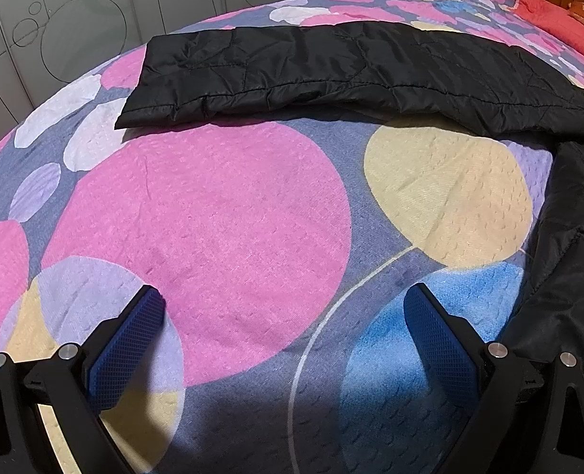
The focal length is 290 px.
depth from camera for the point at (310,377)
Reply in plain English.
Roughly 8.6cm.

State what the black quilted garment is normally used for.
keeping the wearer warm

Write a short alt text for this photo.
A robot gripper hovers over a colorful dotted fabric with a black quilted garment lying on it.

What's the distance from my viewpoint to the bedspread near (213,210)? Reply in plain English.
It's roughly 12.3cm from the lens.

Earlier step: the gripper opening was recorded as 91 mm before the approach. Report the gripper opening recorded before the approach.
The gripper opening was recorded as 91 mm.

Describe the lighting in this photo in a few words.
bright, with some dark shadows

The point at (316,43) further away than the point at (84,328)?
yes

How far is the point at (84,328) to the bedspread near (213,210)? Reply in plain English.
~7.6cm

